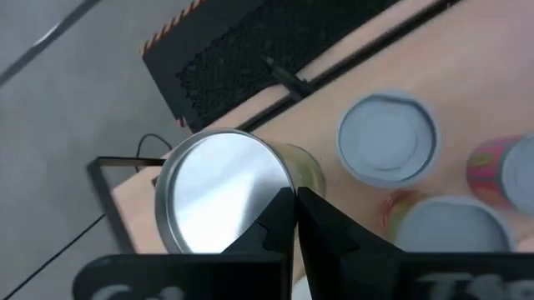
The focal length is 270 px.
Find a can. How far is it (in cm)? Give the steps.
Pixel: (388, 142)
Endpoints: (381, 92), (394, 187)
Apparent span = √((394 - 381)² + (187 - 92)²) = 96 px
True span ≈ 6.0 cm
Distance from the camera = focal length × true span / apparent span = 270 × 6.0 / 96 = 16.9 cm
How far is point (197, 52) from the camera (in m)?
0.647
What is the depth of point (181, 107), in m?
0.654
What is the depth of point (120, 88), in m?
1.395
